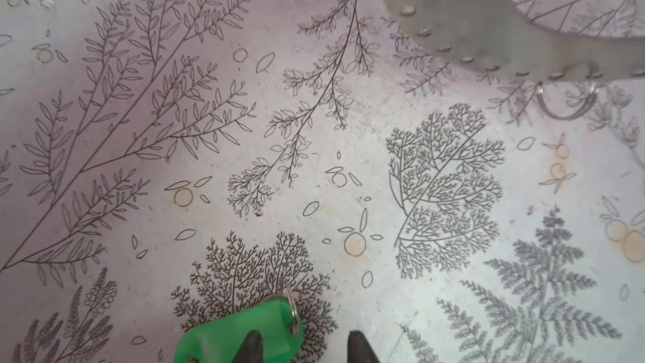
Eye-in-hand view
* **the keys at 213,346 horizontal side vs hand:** left
